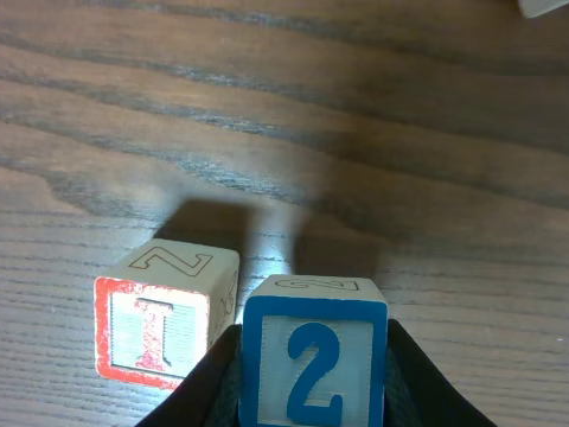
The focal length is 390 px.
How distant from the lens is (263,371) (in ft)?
0.257

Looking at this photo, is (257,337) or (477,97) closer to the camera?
(257,337)

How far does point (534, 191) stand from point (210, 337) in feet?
0.326

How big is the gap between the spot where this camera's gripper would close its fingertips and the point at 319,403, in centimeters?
1.9

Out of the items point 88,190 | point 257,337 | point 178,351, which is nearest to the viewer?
point 257,337

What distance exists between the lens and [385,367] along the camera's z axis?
0.077 meters

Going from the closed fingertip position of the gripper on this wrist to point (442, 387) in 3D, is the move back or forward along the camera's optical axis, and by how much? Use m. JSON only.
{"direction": "back", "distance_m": 0.034}

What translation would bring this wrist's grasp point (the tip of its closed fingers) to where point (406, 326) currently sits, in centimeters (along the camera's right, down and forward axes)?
(3.4, 0.2, 2.8)

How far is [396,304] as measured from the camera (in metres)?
0.121

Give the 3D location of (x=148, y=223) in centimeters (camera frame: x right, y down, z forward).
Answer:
(-4.3, 0.3, 12.6)

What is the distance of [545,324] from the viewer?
0.380 ft

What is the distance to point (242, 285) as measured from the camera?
0.414ft

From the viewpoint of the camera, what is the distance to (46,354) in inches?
5.67

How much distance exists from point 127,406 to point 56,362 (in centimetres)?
3.0

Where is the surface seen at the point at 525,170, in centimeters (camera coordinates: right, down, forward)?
(6.9, -1.2, 10.6)

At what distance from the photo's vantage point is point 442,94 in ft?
0.342

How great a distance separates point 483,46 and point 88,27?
11.1 cm

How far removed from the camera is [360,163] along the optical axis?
0.112m

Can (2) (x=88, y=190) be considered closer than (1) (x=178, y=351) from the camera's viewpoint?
No

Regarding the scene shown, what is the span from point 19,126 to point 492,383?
0.173 metres

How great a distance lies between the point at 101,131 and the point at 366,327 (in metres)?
0.097

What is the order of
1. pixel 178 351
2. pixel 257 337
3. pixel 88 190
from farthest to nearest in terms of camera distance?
1. pixel 88 190
2. pixel 178 351
3. pixel 257 337

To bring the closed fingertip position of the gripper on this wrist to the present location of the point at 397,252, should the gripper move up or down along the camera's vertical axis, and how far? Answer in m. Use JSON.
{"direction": "up", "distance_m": 0.023}

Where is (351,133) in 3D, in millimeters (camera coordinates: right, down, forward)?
(19, -23, 110)

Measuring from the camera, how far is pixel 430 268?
11.7 centimetres

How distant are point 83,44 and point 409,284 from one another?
0.398 feet
